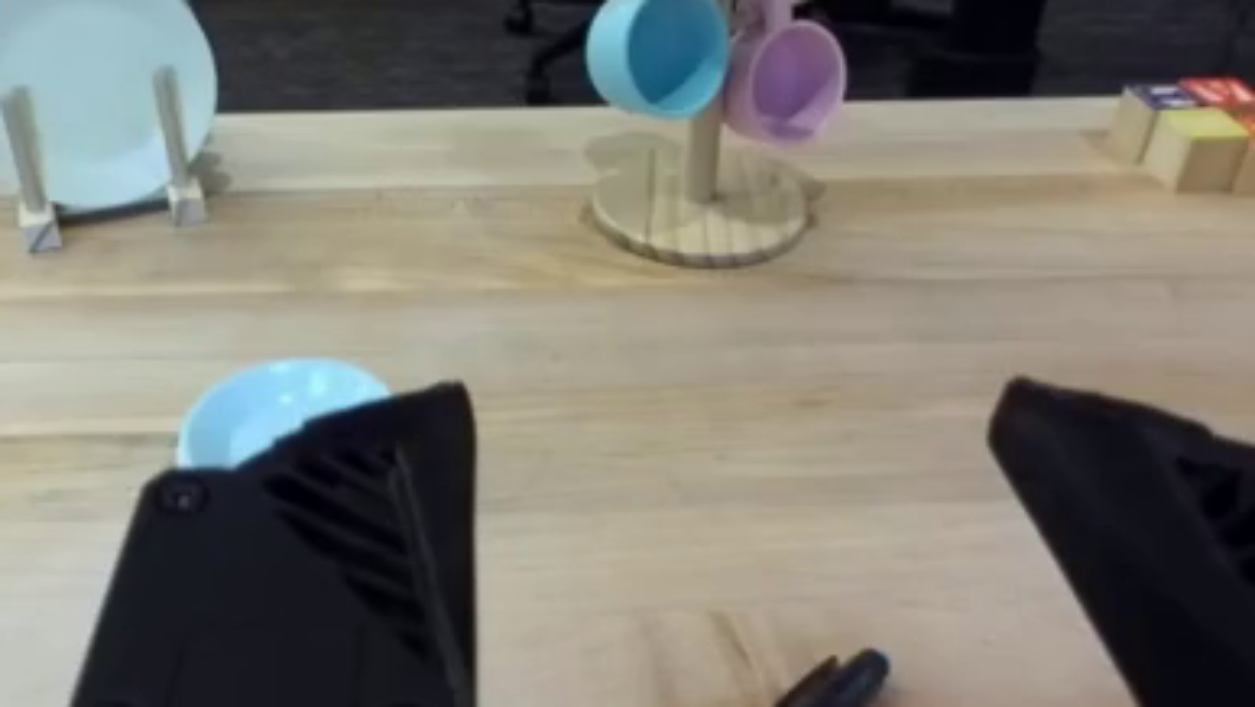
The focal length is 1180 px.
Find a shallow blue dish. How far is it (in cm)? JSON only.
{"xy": [277, 394], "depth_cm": 44.7}
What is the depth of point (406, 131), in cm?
64.5
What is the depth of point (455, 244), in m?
0.549
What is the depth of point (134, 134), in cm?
56.1
